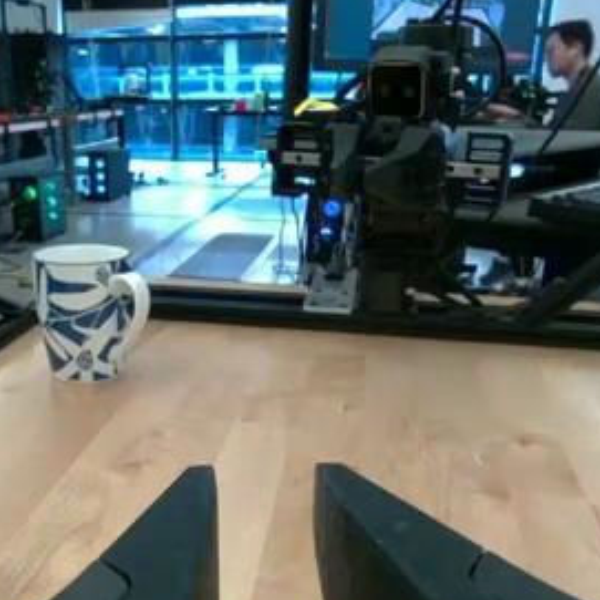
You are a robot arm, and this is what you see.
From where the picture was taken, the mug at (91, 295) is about 59.2cm away.
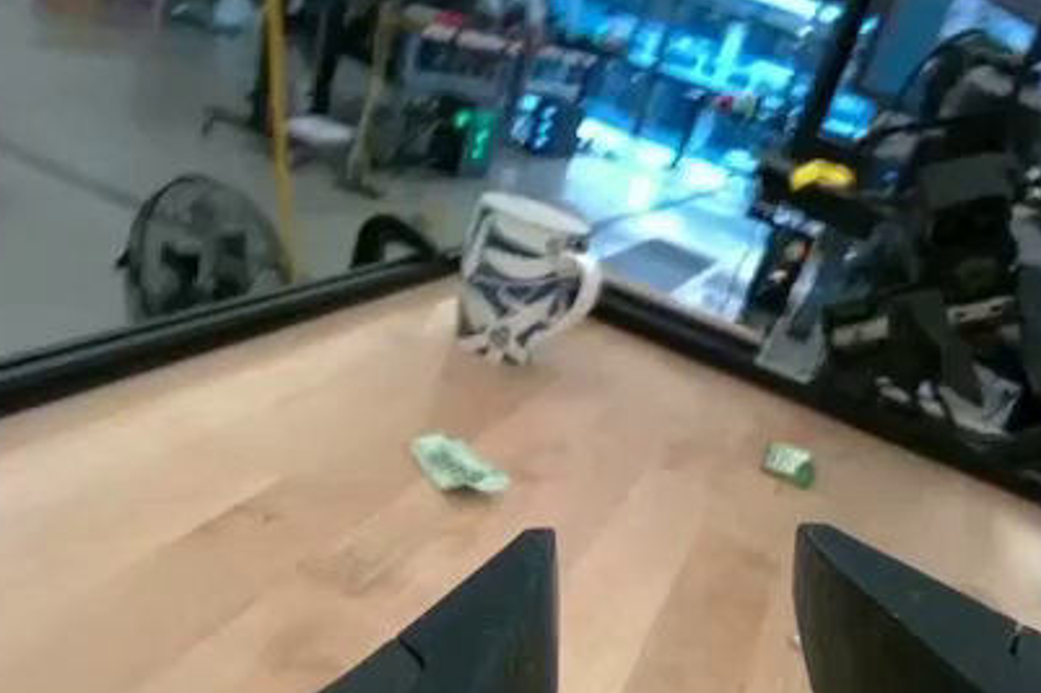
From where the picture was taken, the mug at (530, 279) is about 58.1cm away.
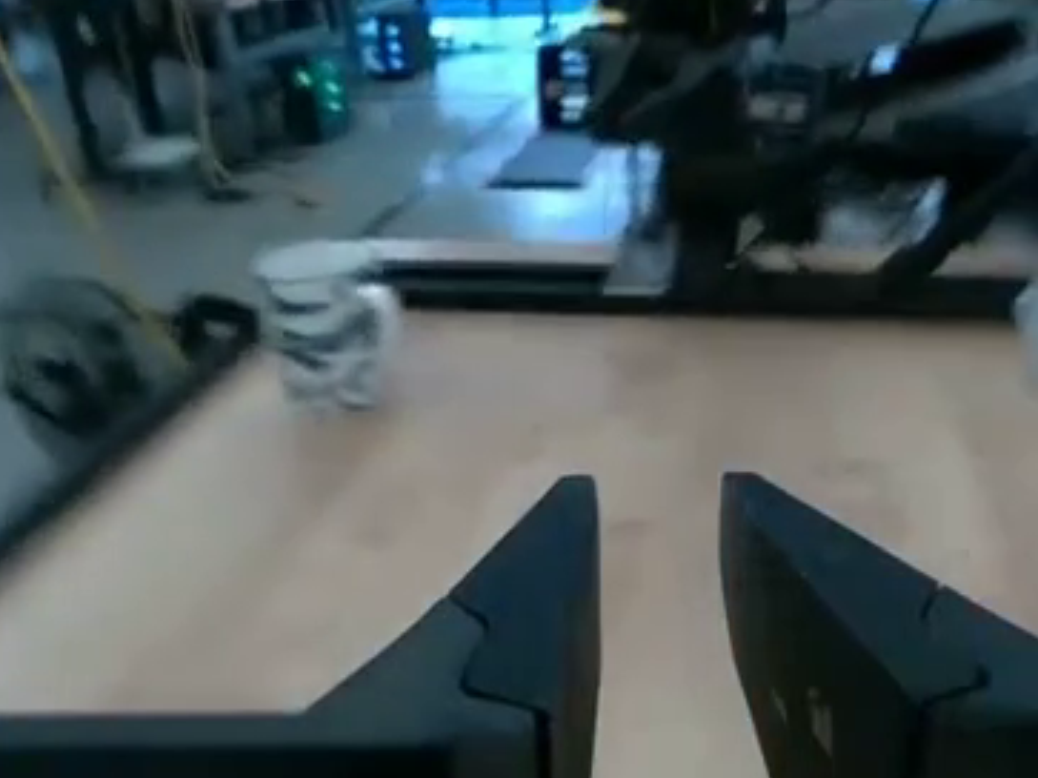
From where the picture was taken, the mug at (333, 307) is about 61.8cm away.
